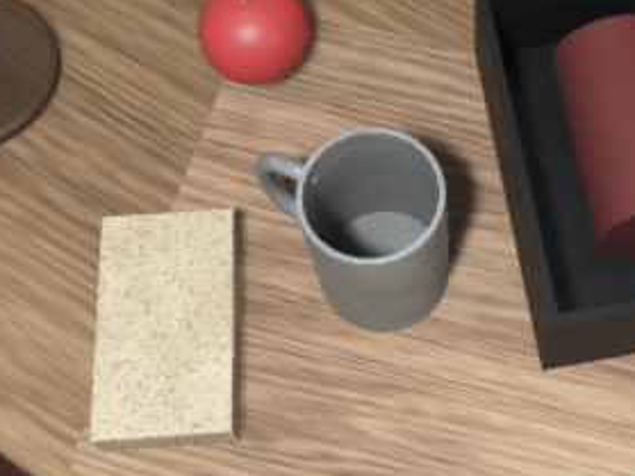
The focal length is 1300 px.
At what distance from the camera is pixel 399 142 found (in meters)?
0.64

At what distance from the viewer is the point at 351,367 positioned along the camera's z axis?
27.66 inches

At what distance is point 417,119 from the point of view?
29.66 inches

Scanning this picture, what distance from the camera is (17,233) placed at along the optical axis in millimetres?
756

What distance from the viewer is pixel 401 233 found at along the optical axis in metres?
0.72

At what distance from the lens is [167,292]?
0.70 metres
